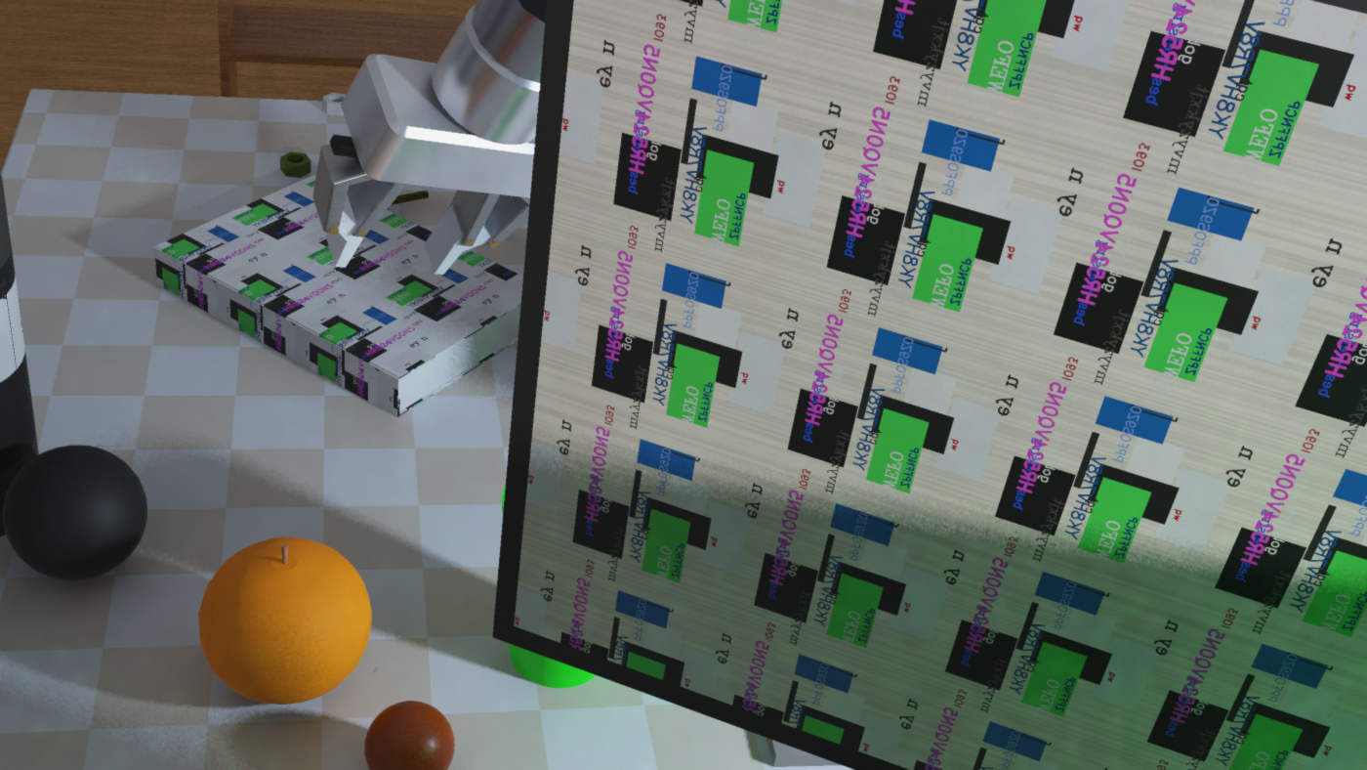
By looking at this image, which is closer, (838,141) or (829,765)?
(838,141)

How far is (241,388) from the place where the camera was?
3.038 feet

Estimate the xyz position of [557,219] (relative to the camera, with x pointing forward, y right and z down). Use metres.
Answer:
(0.519, -0.042, -0.055)

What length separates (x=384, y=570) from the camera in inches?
32.11

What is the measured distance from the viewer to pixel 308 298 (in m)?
0.961

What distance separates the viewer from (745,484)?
549 mm

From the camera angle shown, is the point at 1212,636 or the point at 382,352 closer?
the point at 1212,636

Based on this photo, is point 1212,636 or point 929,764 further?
point 929,764

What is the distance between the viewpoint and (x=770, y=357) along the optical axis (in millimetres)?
518

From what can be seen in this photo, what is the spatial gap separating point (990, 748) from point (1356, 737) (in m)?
0.125

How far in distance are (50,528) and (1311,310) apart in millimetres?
569

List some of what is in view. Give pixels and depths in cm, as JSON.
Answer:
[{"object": "book", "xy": [352, 311], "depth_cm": 95.6}]

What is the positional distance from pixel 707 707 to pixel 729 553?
0.080m

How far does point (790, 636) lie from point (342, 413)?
42.4cm

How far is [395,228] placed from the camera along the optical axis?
3.423ft

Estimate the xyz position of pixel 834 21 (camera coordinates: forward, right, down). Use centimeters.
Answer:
(45.1, 4.4, -10.5)

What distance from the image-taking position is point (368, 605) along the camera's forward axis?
0.729 m

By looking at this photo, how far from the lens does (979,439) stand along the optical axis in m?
0.506
